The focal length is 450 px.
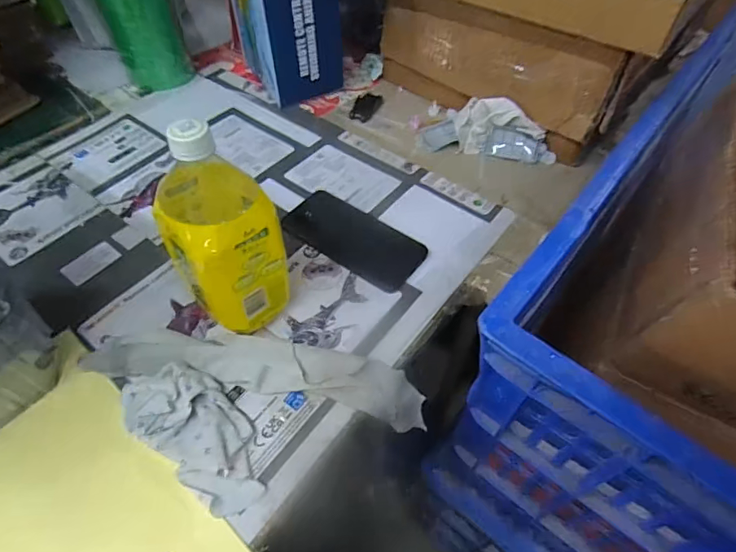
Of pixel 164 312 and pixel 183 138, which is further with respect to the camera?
pixel 164 312

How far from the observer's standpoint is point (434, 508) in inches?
37.99

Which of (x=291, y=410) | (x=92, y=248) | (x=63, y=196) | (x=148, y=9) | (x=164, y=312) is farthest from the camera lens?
(x=148, y=9)

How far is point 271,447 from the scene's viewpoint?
1.241 feet

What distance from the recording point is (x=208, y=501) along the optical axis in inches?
13.51

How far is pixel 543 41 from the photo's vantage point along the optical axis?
21.05 inches

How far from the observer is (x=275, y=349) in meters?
0.41

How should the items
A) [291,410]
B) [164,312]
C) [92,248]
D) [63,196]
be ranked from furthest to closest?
1. [63,196]
2. [92,248]
3. [164,312]
4. [291,410]

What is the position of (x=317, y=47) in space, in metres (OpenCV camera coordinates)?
(-0.073, -0.325, 0.645)

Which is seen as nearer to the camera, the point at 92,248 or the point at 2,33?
the point at 92,248

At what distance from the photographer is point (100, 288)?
48.2cm

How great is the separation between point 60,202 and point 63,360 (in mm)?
241

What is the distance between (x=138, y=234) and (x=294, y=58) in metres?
0.33

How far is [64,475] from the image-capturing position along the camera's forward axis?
38.8 cm

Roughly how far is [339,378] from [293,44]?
18.59 inches

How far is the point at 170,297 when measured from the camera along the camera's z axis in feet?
1.55

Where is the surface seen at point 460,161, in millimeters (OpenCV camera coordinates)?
(126, -156, 622)

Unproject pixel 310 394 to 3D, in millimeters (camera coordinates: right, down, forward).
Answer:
(-51, 106, 405)

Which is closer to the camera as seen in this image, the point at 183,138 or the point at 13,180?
the point at 183,138

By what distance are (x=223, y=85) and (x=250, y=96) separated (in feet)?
0.19

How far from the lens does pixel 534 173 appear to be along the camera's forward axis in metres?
0.61

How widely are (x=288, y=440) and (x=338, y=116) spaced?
48.1 centimetres

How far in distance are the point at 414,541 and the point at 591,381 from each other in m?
0.79
